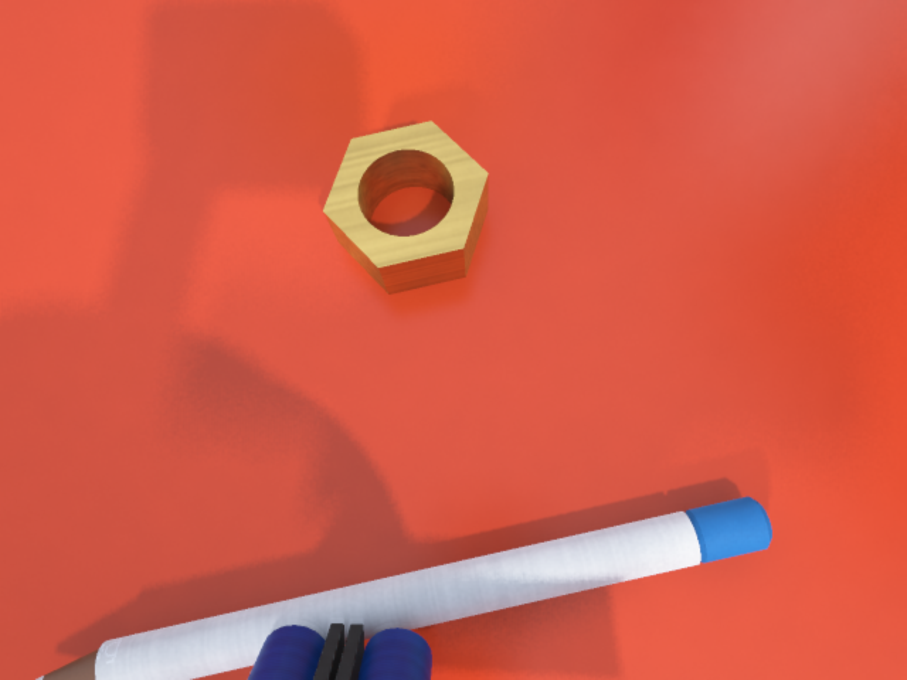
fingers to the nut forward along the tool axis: 4.2 cm
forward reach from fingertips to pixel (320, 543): 1.5 cm
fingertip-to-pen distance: 1.6 cm
